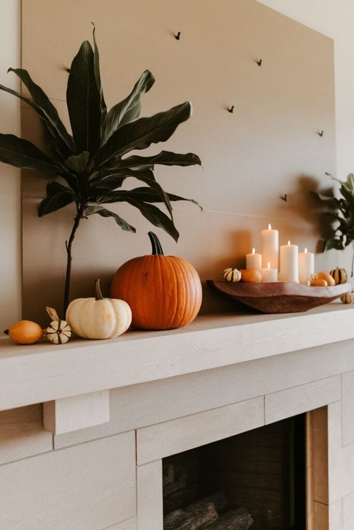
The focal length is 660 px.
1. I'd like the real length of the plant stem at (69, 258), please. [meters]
Estimated 0.33m.
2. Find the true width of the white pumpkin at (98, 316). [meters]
Probably around 0.17m.
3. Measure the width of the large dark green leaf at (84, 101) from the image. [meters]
0.09m wide.
